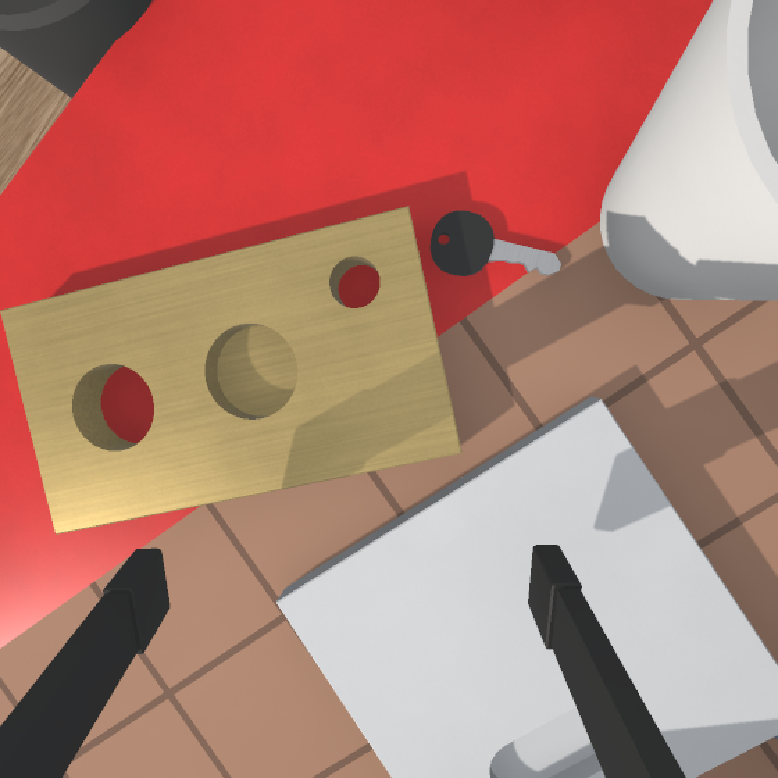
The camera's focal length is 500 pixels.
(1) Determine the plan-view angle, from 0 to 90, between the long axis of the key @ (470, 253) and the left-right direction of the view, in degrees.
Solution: 15 deg
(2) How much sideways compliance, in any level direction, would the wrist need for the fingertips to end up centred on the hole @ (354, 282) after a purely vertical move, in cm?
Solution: 8.8 centimeters
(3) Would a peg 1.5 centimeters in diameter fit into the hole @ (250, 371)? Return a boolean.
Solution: true
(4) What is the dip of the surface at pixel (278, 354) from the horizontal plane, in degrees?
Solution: 0 deg
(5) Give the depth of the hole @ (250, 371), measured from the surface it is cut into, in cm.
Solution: 1.0 centimeters
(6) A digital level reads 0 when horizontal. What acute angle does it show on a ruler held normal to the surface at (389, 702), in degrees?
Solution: 90 deg
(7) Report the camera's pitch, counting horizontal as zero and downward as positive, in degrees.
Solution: 84 deg
